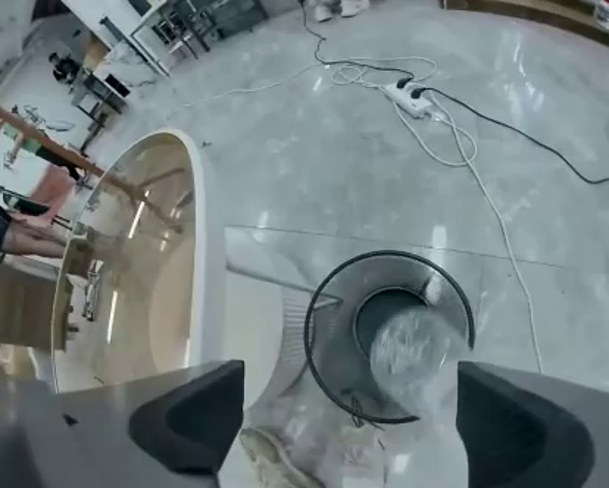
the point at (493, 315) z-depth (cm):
40
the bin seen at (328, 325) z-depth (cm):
55
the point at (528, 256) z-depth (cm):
39
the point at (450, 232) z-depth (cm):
50
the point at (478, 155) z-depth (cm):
52
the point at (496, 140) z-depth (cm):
51
